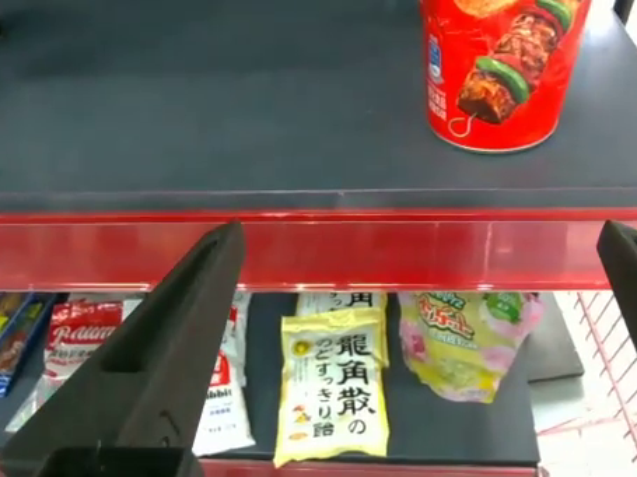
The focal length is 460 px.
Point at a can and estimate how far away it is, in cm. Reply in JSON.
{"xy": [500, 42], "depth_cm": 17.5}
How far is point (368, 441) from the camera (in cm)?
50.1
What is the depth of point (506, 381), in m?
0.559
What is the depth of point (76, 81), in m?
0.290
